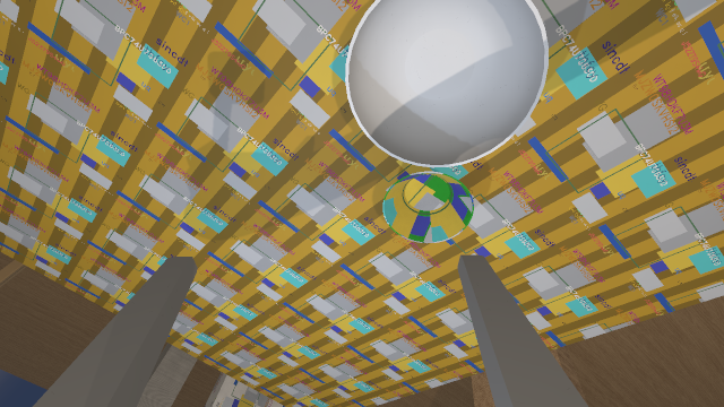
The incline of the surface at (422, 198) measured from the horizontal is 0°.
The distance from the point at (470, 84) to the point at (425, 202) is 0.15 metres.
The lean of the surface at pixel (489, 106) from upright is 46°.
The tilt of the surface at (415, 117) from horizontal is 35°.
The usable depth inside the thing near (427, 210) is 0.03 metres.
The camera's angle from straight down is 37°.
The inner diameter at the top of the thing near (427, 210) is 0.10 metres.
